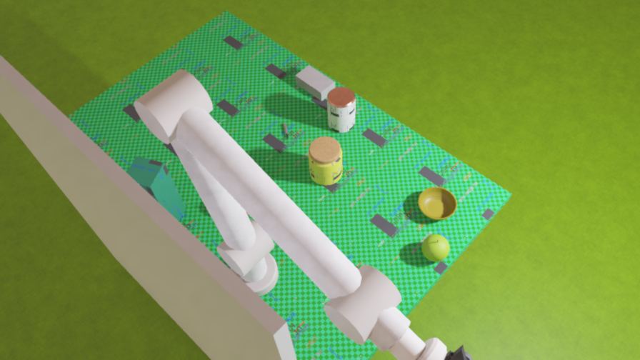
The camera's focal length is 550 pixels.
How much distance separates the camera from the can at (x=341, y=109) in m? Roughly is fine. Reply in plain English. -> About 1.4 m.
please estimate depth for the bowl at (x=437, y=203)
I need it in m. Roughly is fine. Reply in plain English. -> It's roughly 1.4 m from the lens.
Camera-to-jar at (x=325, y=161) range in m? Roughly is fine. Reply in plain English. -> 1.3 m, roughly.
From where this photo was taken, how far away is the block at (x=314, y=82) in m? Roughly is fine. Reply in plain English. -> About 1.6 m.
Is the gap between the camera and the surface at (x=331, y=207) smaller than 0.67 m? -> no
